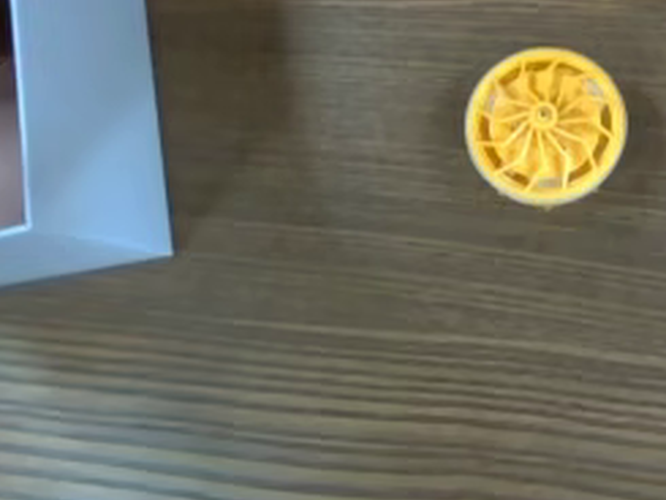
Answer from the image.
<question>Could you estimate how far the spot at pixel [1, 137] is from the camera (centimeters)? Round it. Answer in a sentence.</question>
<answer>The depth is 36 centimeters.</answer>
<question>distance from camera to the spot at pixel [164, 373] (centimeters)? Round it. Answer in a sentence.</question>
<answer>It's 33 centimeters away.</answer>
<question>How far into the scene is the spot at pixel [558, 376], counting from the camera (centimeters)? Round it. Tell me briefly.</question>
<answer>Roughly 29 centimeters from the viewpoint.</answer>
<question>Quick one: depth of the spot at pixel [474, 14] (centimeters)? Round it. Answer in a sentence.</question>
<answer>The depth is 31 centimeters.</answer>
